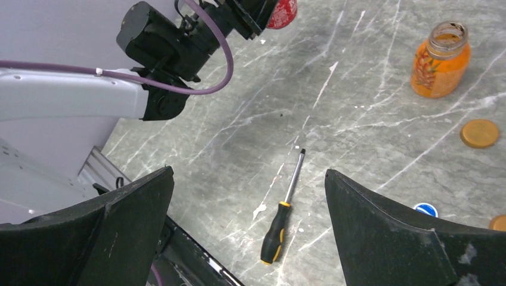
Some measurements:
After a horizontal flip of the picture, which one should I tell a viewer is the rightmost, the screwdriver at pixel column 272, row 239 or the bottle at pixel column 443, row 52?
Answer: the screwdriver
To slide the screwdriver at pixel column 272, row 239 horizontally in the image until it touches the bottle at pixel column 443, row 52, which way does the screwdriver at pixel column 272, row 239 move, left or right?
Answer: right
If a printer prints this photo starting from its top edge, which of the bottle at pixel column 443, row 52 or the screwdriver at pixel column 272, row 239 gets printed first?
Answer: the bottle
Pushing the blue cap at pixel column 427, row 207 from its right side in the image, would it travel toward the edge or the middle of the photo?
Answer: the middle
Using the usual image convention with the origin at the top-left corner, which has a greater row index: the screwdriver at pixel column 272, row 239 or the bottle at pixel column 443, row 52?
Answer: the screwdriver
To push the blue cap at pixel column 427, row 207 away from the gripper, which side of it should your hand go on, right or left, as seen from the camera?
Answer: left
